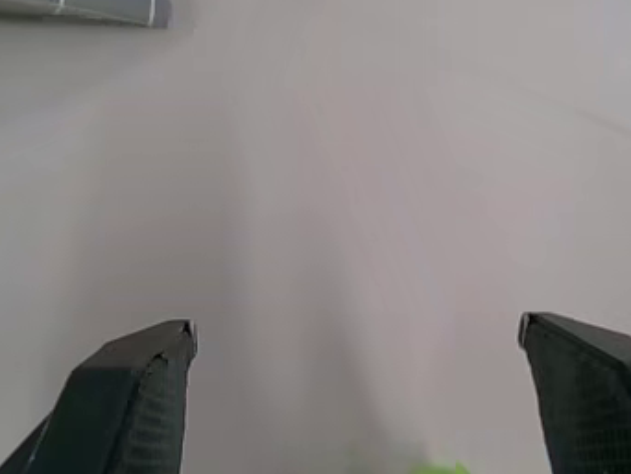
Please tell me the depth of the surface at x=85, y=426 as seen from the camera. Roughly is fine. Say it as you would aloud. three inches
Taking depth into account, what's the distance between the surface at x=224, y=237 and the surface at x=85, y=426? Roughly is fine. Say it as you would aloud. seven inches
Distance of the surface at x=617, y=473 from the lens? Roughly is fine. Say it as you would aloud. three inches
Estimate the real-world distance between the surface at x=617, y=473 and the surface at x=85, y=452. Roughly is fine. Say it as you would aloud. two inches
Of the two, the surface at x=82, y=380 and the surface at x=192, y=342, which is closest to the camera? the surface at x=82, y=380
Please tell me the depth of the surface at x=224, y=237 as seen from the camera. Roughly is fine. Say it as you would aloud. nine inches
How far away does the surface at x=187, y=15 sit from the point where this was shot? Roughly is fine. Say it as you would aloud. fourteen inches
